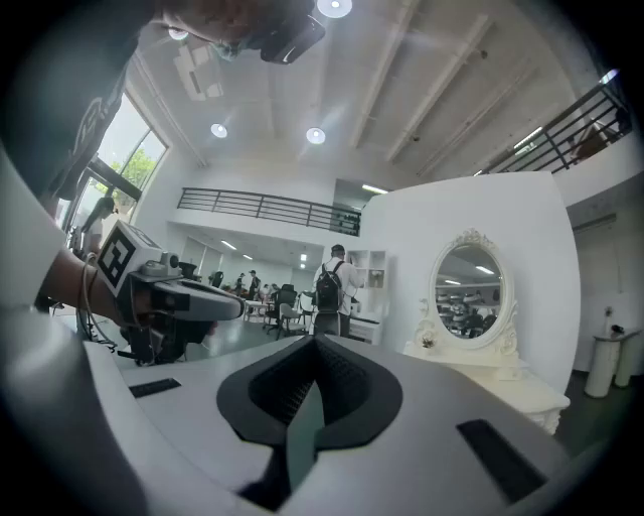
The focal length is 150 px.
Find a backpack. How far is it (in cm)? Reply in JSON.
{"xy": [327, 299], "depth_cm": 168.6}
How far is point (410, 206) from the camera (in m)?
2.165
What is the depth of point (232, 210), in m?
4.009
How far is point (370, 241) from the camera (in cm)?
344.8
